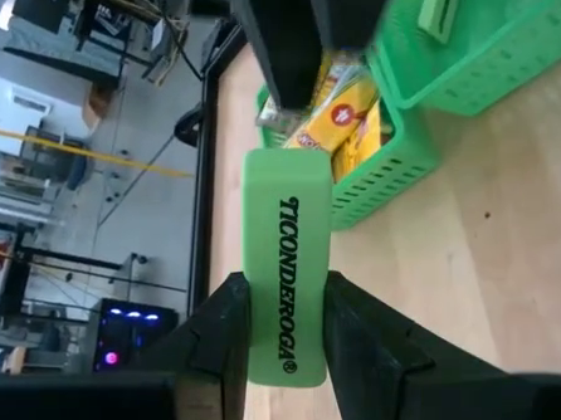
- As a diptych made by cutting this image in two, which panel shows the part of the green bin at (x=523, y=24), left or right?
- Right
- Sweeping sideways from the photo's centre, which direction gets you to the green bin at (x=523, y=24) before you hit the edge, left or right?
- Right
